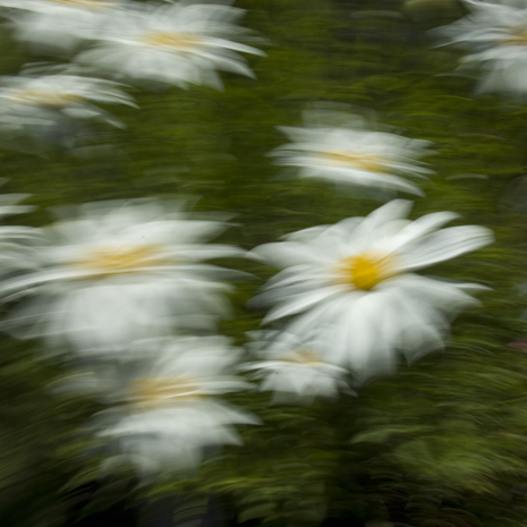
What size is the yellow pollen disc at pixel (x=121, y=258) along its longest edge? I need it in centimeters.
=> 2.7 cm.
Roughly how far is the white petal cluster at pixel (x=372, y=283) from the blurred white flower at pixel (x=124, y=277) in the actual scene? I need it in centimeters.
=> 7.9 cm.
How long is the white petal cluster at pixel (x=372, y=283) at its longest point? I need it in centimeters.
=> 7.8 cm.
